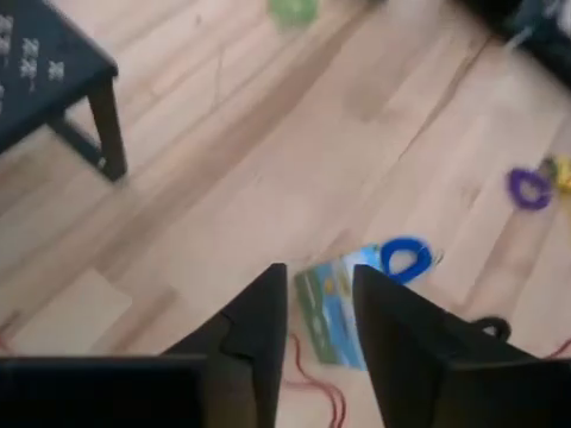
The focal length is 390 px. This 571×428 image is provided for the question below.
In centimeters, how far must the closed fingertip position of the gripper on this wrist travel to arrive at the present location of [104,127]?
18.3

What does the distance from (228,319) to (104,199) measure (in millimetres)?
263

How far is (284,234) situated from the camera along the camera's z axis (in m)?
0.33

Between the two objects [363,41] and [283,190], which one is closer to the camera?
[283,190]

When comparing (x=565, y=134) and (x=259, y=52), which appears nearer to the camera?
(x=259, y=52)

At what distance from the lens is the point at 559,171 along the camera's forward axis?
436 millimetres

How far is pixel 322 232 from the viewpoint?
1.124ft

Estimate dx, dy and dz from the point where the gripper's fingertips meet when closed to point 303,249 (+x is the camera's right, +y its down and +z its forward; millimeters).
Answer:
(5, 10, 223)

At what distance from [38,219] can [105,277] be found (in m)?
0.07

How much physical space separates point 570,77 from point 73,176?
586 mm

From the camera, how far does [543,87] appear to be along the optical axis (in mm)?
491

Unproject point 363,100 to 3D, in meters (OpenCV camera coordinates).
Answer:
(0.081, -0.118, 0.401)

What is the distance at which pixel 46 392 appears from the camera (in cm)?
3.5

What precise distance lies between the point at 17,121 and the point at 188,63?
0.709ft

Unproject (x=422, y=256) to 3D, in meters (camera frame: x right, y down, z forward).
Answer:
(0.128, 0.039, 0.357)

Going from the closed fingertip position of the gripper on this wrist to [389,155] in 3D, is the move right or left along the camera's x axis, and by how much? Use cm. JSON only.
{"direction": "right", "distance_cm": 9.4}

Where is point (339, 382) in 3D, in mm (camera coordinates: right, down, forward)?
(43, 135, 306)

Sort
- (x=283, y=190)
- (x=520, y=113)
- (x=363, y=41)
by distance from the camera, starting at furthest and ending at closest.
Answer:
1. (x=520, y=113)
2. (x=363, y=41)
3. (x=283, y=190)

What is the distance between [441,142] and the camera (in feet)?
1.36

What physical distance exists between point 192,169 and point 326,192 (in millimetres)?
122

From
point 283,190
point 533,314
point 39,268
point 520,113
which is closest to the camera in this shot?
point 39,268

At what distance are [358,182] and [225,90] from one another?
15.2cm

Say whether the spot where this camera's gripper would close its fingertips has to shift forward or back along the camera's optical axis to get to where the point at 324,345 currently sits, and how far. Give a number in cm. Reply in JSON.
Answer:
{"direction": "forward", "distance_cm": 17.9}

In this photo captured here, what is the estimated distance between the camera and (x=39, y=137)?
0.30m

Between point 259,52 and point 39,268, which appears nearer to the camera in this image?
point 39,268

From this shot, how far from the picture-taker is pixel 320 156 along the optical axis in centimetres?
36.6

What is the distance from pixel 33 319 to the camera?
0.26 meters
